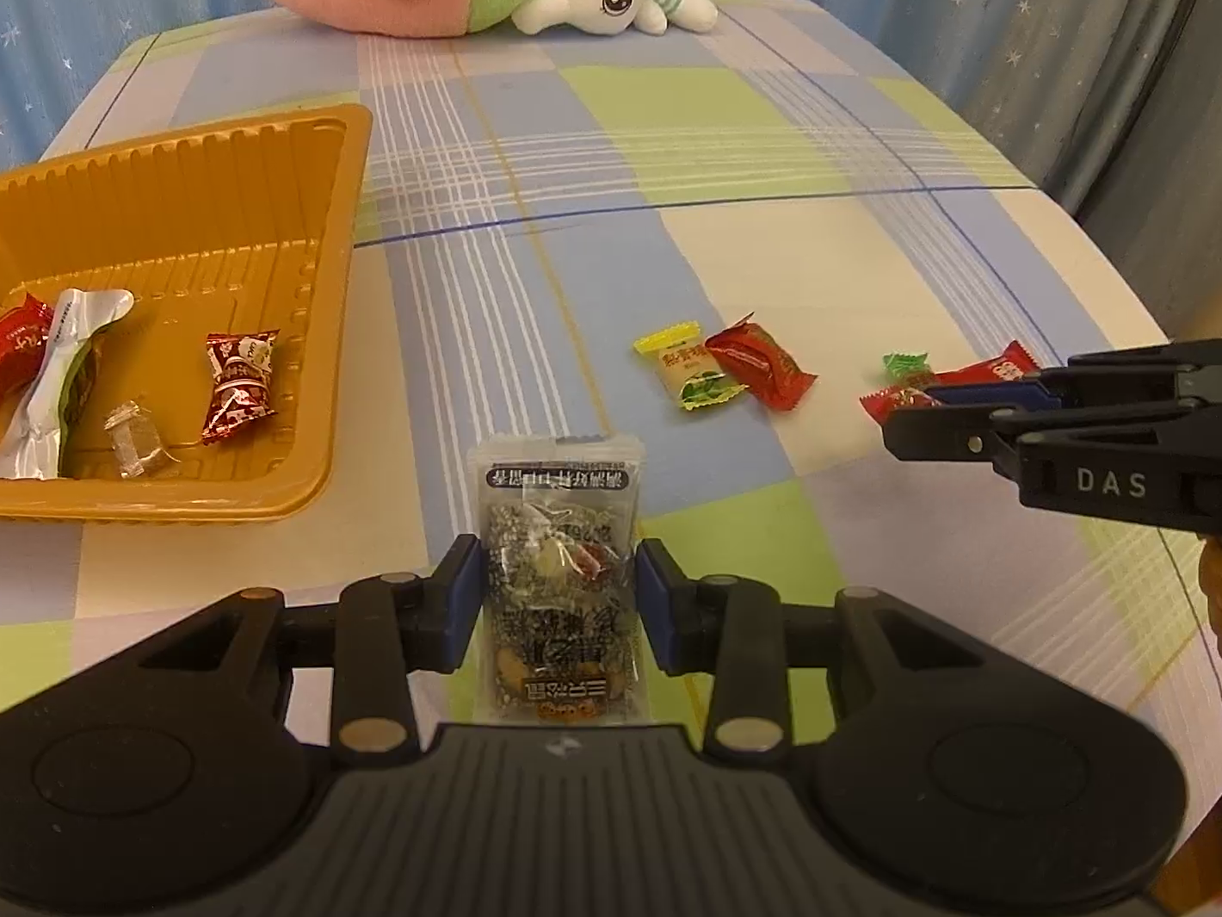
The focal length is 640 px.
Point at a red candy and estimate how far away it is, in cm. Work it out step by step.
Pixel: (748, 353)
Edges: (723, 331), (800, 400)
Apparent span = sqrt((800 - 723)^2 + (400 - 331)^2) = 103 px
Physical span ≈ 4.5 cm
Distance from the camera = focal length * physical span / apparent span = 640 * 4.5 / 103 = 28.0 cm
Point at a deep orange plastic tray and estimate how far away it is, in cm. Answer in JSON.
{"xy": [226, 225], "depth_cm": 29.5}
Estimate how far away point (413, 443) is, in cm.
24.8
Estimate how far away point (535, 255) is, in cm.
31.7
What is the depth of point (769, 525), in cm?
23.7
